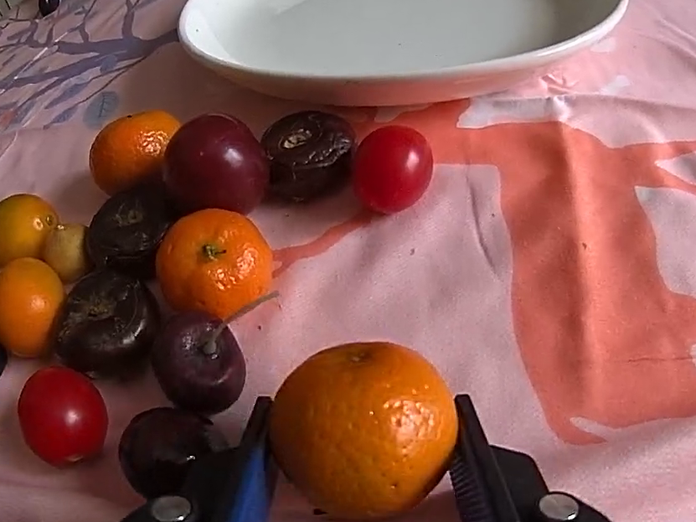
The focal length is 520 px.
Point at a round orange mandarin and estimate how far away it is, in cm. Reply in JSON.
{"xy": [364, 430], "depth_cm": 9.7}
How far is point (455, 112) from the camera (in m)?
0.219
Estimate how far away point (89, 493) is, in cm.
13.5
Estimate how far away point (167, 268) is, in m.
0.155
